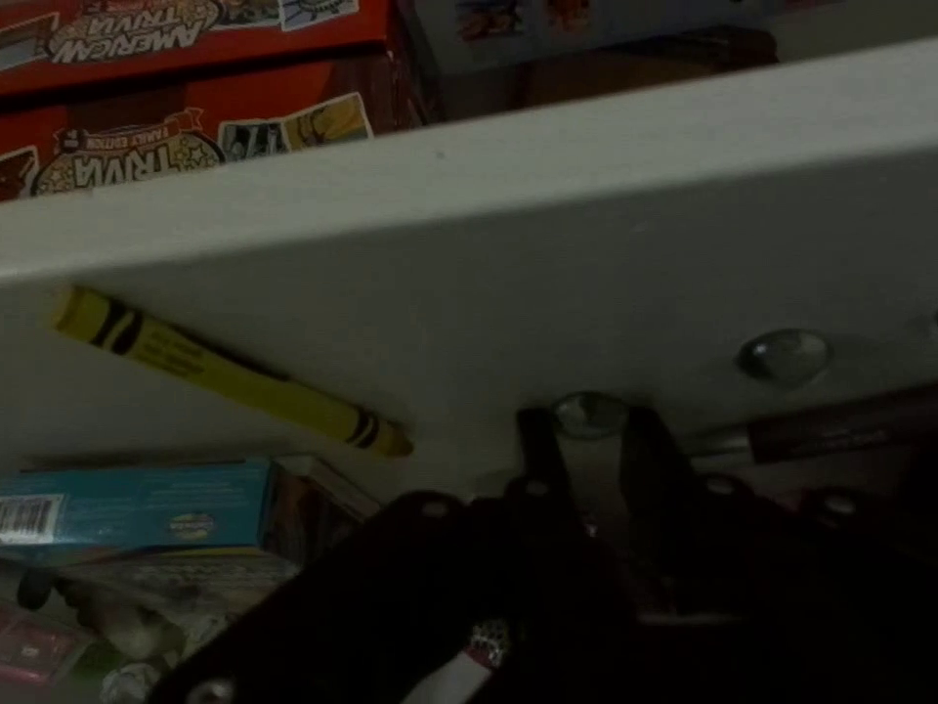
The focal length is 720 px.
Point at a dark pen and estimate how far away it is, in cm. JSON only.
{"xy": [898, 416], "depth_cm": 15.5}
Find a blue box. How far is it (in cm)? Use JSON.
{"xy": [126, 508], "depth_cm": 18.7}
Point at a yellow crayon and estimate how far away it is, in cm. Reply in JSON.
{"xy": [234, 376], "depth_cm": 14.9}
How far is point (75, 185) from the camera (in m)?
0.350
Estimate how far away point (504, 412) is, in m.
0.172
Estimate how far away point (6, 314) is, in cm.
14.0
